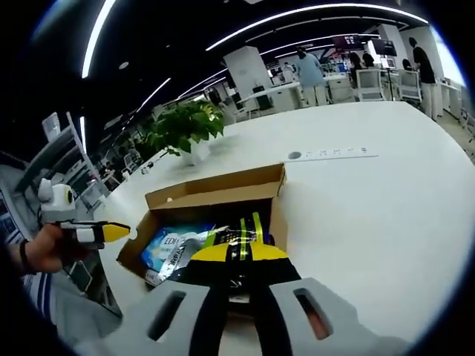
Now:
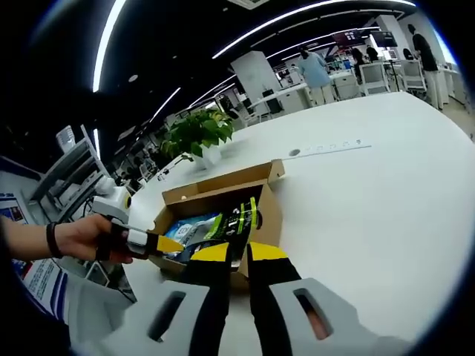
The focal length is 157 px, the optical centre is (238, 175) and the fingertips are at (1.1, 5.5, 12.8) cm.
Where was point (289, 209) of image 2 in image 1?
[293, 219]
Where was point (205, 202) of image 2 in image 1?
[195, 209]
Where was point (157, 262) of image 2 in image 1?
[142, 275]
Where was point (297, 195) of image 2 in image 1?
[302, 203]
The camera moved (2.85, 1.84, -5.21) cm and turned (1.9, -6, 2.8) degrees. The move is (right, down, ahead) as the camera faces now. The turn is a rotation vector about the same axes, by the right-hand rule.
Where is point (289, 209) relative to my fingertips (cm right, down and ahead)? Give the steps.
Match in image 1: (293, 219)
Lens distortion: too large to triangulate
Depth by eye: about 29.4 cm
Right of the camera: about 10.1 cm
Down from the camera: about 6.8 cm
Offset = (right, down, depth) - fingertips = (10.1, 6.8, 29.4) - (1.1, 5.5, 12.8) = (9.0, 1.3, 16.6) cm
Would closing now pinch that exact spot? no
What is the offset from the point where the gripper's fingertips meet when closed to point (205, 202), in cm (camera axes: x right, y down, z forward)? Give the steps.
Match in image 1: (195, 209)
Lens distortion: too large to triangulate
Depth by eye: about 32.2 cm
Right of the camera: about -7.0 cm
Down from the camera: about 5.6 cm
Offset = (right, down, depth) - fingertips = (-7.0, 5.6, 32.2) - (1.1, 5.5, 12.8) = (-8.1, 0.1, 19.4) cm
Would closing now pinch that exact spot? no
